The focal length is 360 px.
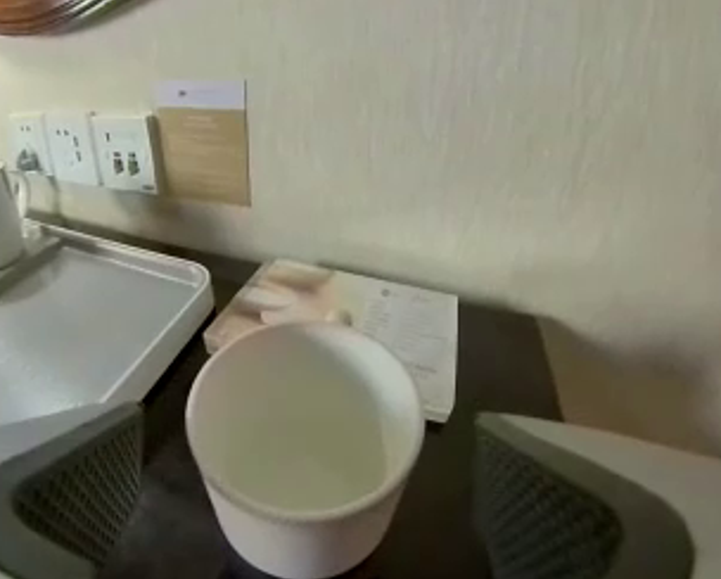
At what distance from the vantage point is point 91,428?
0.192 ft

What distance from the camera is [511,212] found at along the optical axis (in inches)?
11.38

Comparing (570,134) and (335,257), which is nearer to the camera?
(570,134)

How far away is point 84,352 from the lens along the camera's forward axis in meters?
0.215

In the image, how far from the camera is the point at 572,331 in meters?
0.341

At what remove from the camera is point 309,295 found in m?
0.293

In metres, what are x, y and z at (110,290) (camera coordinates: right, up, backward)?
(-0.216, -0.007, -0.267)

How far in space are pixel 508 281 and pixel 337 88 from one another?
22.6 centimetres

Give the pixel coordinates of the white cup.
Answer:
(300, 452)

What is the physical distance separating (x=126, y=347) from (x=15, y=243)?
0.193 metres

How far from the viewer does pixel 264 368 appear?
153mm

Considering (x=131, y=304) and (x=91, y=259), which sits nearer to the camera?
(x=131, y=304)

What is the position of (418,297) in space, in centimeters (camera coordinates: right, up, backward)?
(4.9, -0.7, -30.5)

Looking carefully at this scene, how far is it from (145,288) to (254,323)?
110mm

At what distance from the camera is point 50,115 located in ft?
0.996

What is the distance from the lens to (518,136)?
25.3 centimetres

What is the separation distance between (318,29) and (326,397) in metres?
0.260

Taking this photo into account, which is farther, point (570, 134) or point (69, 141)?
point (69, 141)
